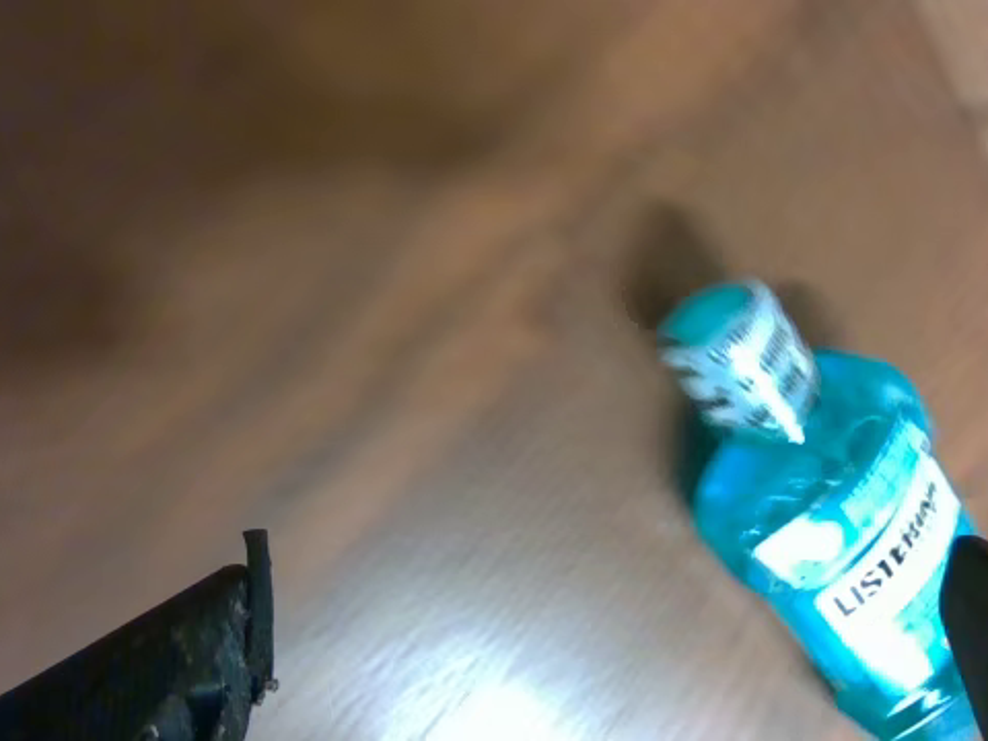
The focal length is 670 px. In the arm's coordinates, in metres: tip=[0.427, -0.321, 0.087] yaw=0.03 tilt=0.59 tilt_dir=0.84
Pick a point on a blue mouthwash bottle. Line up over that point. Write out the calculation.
Blue mouthwash bottle: at (818, 525)
Going straight down, the gripper lands at: (442, 494)
Error right in the image: about 0.097 m
Error up in the image: about -0.011 m
Image right, in the arm's axes = (cos(yaw), sin(yaw)) = (cos(0.03), sin(0.03)) = (1.000, 0.030)
Image up, in the arm's axes = (-sin(yaw), cos(yaw)) = (-0.030, 1.000)
Move = error right * image right + error up * image up = 0.097 * (1.000, 0.030) + (-0.011) * (-0.030, 1.000) = (0.097, -0.008) m
Goal = tip + move = (0.427, -0.321) + (0.097, -0.008) = (0.524, -0.329) m
Length of the move = sqrt(0.097^2 + (-0.008)^2) = 0.097 m
Lined up already (within 0.02 m)? 0.097 >= 0.02, so no
